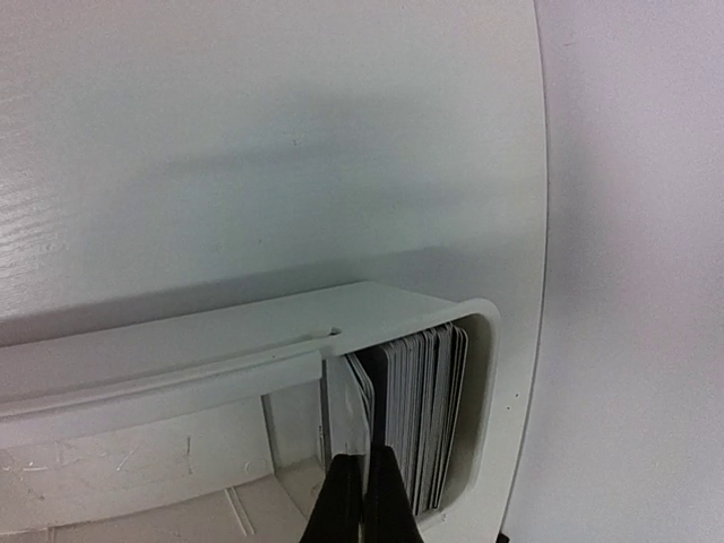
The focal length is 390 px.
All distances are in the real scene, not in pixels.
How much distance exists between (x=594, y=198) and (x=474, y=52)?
131 mm

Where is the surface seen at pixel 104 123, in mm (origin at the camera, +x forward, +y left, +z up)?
(103, 82, 49)

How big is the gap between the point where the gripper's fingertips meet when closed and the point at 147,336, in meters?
0.071

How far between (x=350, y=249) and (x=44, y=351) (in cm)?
12.2

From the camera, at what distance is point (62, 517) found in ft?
0.348

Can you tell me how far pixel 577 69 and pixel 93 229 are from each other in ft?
0.946

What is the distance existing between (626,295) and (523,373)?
95 mm

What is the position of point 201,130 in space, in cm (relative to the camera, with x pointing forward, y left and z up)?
(12.1, 5.2, 4.9)

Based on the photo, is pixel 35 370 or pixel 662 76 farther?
pixel 662 76

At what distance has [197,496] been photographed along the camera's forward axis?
0.442 ft

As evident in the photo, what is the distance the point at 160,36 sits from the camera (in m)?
0.105

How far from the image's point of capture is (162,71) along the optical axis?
109 mm

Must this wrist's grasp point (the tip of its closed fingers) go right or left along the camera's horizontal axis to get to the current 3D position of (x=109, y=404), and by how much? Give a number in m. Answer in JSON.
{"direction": "left", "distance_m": 0.048}

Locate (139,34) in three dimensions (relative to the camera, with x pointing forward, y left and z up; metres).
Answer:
(0.101, 0.073, 0.081)

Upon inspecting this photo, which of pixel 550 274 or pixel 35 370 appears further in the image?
pixel 550 274

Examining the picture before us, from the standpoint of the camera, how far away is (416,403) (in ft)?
0.333

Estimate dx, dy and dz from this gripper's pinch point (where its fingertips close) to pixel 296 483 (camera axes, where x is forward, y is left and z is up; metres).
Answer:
(0.052, 0.023, -0.036)

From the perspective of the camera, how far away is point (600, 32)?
18.7cm

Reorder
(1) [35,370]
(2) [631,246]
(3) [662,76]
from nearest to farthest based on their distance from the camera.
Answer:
(1) [35,370], (3) [662,76], (2) [631,246]

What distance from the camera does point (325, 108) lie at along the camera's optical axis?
0.143 m

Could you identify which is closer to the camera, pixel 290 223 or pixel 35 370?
pixel 35 370

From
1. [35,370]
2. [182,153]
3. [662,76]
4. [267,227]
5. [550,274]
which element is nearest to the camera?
[35,370]

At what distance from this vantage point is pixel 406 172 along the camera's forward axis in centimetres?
17.0

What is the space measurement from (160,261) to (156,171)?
3.1cm

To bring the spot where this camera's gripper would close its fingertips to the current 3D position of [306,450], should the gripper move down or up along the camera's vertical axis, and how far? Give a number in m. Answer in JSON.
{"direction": "down", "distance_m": 0.022}

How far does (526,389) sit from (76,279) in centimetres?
29.5

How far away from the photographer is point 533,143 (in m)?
0.216
